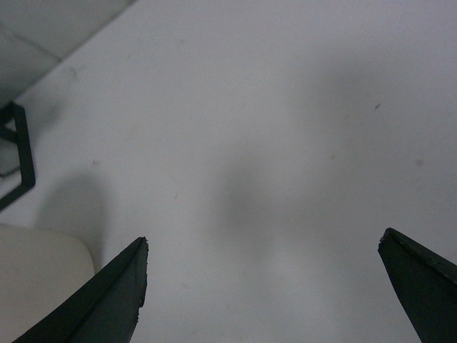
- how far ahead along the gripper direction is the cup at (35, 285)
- 4.5 cm
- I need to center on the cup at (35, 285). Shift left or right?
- left
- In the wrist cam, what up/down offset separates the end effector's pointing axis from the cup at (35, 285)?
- down by 8.3 cm
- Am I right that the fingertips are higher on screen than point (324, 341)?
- yes
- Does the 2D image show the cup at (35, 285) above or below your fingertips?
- below
